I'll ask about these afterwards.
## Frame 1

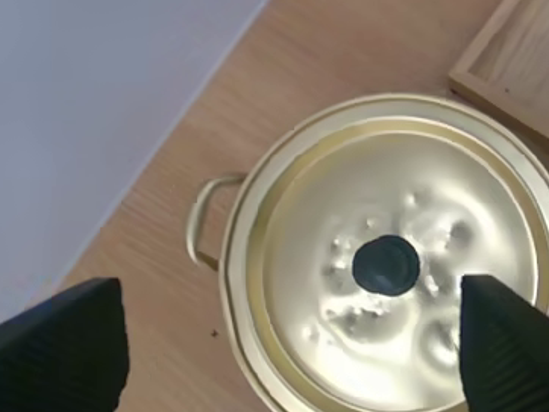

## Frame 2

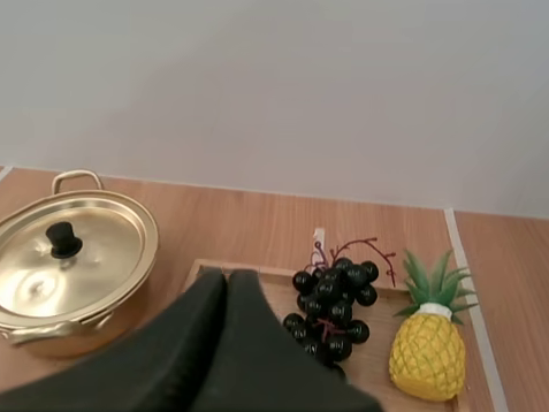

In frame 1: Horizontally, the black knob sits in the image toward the right.
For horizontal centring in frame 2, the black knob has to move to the right.
